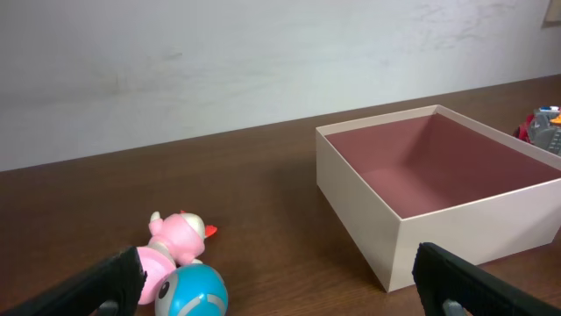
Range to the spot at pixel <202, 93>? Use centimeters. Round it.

Roughly 58 cm.

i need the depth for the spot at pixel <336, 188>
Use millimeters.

354 mm, roughly.

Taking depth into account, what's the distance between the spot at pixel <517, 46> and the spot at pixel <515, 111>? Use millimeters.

Estimated: 237 mm.

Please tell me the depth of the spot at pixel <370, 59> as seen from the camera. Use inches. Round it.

Maybe 25 in.

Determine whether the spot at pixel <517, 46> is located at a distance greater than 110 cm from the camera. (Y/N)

N

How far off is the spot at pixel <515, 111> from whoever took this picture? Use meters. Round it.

I'd say 0.59 m.

